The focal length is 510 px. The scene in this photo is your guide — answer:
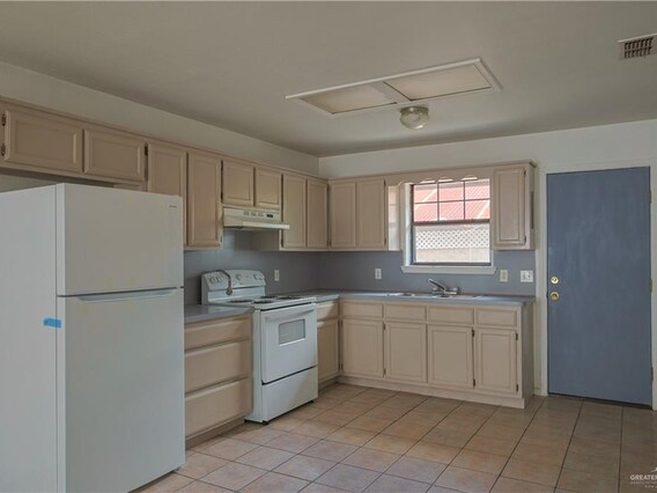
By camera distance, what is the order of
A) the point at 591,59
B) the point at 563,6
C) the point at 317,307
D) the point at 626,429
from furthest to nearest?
the point at 317,307 → the point at 626,429 → the point at 591,59 → the point at 563,6

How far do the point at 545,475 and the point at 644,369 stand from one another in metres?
1.85

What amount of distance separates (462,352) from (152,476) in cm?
268

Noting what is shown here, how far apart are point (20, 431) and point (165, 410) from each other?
72 cm

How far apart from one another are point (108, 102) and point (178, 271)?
1.35 metres

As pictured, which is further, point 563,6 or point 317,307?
point 317,307

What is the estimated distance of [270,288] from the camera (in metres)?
5.04

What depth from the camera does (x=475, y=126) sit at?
4.43 metres

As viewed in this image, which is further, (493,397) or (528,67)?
(493,397)

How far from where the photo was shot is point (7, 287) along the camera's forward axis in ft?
8.73

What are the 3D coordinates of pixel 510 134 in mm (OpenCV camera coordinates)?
(1689, -1035, 4746)

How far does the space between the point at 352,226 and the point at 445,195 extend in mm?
996

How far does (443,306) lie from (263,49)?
272 cm

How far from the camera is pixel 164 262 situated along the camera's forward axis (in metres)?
2.96

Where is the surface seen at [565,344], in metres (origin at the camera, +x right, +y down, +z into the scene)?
(2.09, 0.86, 4.52)

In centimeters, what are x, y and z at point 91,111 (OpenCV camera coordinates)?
(-156, -89, 336)

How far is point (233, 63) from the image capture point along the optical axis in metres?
2.92

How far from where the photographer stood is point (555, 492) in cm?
275

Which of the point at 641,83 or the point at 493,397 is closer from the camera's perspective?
the point at 641,83

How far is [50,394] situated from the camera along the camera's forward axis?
8.06 ft

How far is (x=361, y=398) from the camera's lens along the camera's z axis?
4.53 m

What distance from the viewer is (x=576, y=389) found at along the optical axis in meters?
4.47

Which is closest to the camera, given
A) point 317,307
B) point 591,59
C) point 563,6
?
point 563,6
